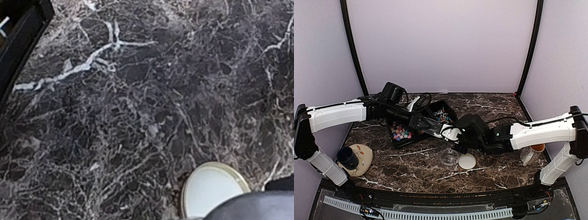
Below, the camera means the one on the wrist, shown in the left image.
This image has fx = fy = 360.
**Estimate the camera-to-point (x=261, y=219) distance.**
75 mm

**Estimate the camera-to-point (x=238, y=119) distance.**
392 mm

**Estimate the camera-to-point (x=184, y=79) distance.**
373 mm

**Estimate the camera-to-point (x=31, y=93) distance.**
284 mm

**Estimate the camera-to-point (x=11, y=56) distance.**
244 mm

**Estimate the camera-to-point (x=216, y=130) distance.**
368 mm

